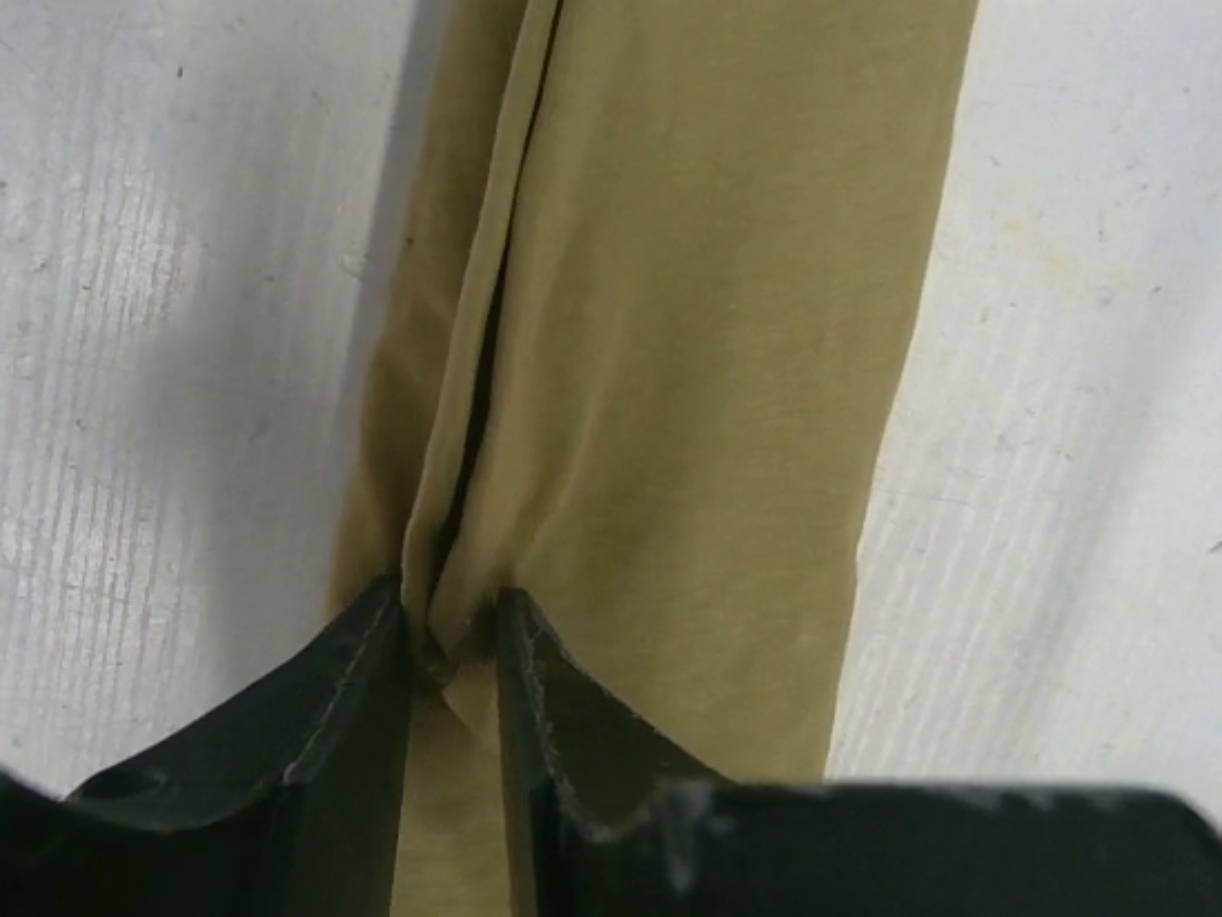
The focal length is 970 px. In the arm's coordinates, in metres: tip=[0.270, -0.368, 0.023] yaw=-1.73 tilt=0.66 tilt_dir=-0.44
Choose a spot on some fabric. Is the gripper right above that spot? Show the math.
Fabric: at (657, 283)
Where the gripper would land: (451, 604)
Gap right in the image ~ 0.031 m
Gap up in the image ~ 0.048 m
Image right, in the arm's axes = (cos(yaw), sin(yaw)) = (cos(-1.73), sin(-1.73)) = (-0.159, -0.987)
Image up, in the arm's axes = (-sin(yaw), cos(yaw)) = (0.987, -0.159)
Move = gap right * image right + gap up * image up = 0.031 * (-0.159, -0.987) + 0.048 * (0.987, -0.159) = (0.042, -0.038) m
New position = tip + move = (0.270, -0.368) + (0.042, -0.038) = (0.312, -0.406) m
Distance to move = sqrt(0.042**2 + (-0.038)**2) = 0.057 m
Lined up (within 0.02 m)? 0.057 >= 0.02, so no
